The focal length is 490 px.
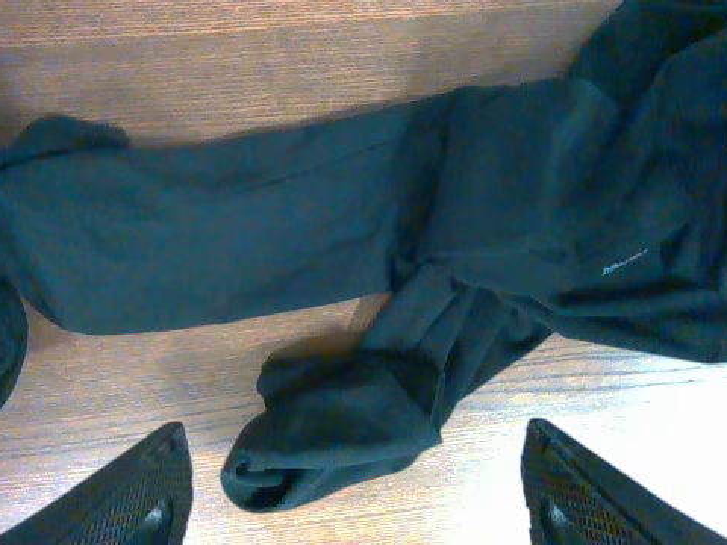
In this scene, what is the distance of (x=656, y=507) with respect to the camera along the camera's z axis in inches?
2.44

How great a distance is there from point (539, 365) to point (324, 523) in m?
0.182

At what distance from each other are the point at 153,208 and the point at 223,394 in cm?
12.9

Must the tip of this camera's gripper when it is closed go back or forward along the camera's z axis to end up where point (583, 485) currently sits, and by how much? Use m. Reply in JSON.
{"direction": "back", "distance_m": 0.025}

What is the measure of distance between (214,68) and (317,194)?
0.109 metres

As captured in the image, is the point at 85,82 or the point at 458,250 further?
the point at 85,82

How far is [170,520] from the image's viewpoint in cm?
8.5

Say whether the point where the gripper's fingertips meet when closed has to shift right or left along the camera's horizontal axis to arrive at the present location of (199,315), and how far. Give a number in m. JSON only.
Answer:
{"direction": "left", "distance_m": 0.106}

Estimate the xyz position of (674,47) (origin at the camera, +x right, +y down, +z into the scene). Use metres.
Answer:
(0.206, -0.149, 0.324)

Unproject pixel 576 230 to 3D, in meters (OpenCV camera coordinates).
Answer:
(0.124, -0.024, 0.286)

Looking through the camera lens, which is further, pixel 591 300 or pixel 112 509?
pixel 591 300

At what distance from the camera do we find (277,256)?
323 millimetres

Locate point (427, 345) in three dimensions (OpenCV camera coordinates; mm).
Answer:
(41, 47, 317)

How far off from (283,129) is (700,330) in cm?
30.7

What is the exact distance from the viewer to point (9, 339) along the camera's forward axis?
291 millimetres

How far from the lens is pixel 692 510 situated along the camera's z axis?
0.349 m

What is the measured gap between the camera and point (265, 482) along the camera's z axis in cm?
28.1

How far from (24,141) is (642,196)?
0.384m

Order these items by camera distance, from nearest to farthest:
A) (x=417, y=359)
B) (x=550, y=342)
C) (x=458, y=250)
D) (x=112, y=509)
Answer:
(x=112, y=509) < (x=458, y=250) < (x=417, y=359) < (x=550, y=342)

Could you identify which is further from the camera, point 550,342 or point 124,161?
point 550,342

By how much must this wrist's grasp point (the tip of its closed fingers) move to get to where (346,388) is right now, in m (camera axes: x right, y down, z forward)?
(-0.009, 0.037, 0.207)

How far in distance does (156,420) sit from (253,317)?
0.094 metres

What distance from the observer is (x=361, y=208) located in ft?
1.073

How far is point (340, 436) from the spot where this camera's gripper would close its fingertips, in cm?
20.0

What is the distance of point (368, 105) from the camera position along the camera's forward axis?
1.091 ft

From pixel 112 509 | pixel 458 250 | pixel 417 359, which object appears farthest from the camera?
pixel 417 359

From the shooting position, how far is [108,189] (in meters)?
0.305
